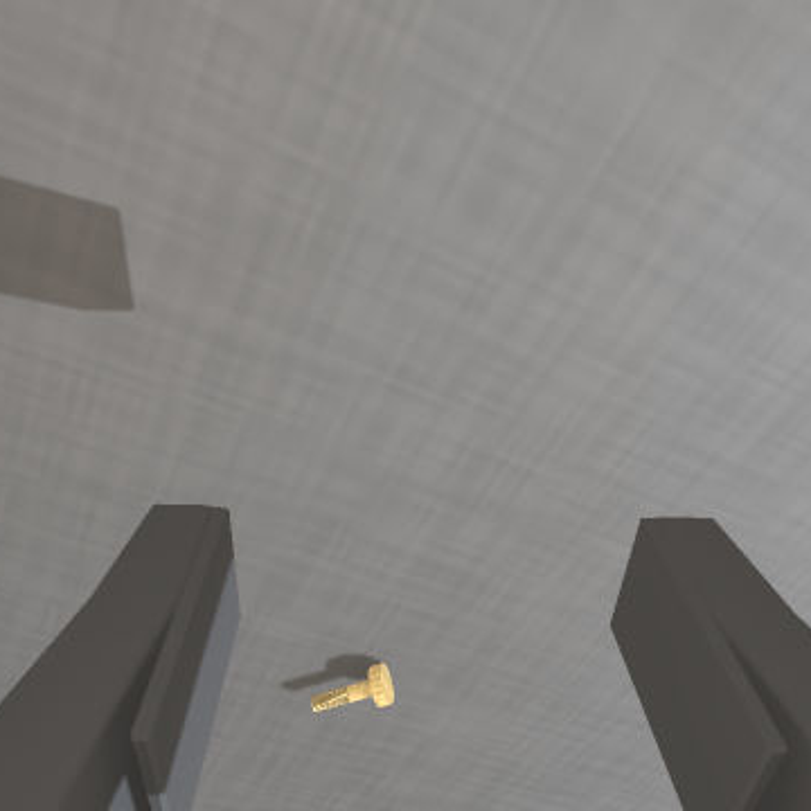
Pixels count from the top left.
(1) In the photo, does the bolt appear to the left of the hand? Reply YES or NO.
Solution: YES
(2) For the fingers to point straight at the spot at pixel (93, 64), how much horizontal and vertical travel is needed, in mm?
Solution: left 70, up 72
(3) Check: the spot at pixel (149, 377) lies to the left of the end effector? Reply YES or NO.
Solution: YES
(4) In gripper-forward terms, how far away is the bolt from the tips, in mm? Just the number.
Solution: 74
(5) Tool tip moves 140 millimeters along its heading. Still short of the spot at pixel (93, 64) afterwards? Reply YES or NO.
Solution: NO
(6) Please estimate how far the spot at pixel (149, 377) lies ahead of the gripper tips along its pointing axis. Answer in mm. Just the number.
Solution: 78
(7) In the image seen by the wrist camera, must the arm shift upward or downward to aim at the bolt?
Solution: down
